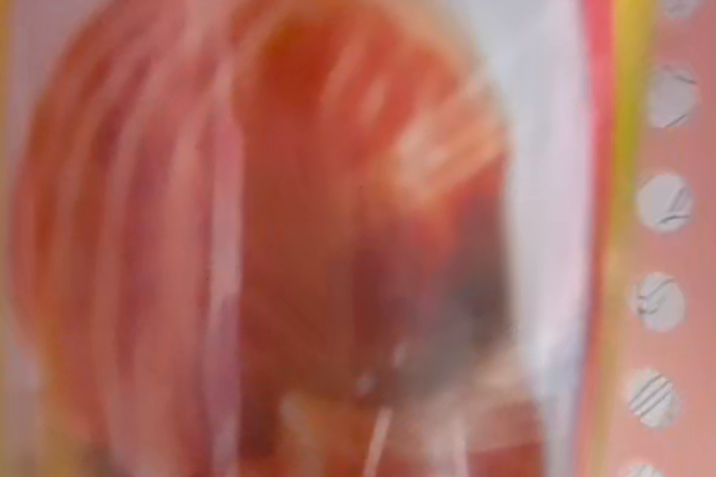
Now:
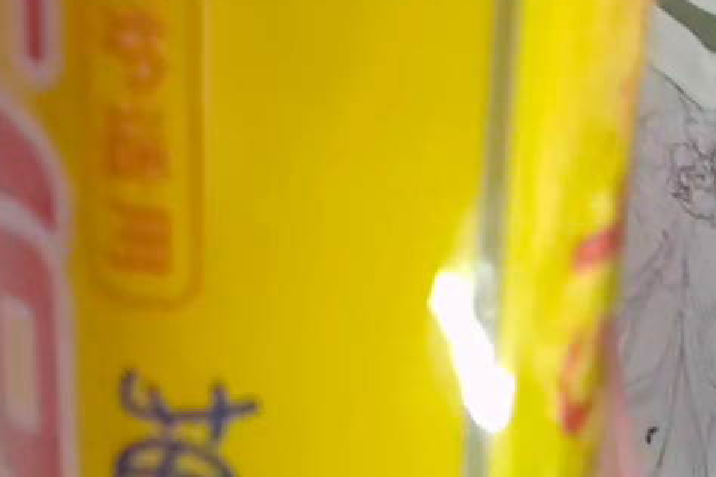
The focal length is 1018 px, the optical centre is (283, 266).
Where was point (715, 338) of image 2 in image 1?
out of view
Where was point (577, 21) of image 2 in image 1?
moved
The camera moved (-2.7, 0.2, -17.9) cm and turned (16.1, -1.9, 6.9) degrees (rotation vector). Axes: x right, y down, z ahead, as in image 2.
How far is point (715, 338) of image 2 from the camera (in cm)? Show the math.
Match in image 1: out of view, so can't triangulate
Depth ~ 51.8 cm
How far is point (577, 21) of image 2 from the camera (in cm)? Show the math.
Match in image 1: it moved, so can't triangulate
Depth ~ 5.4 cm
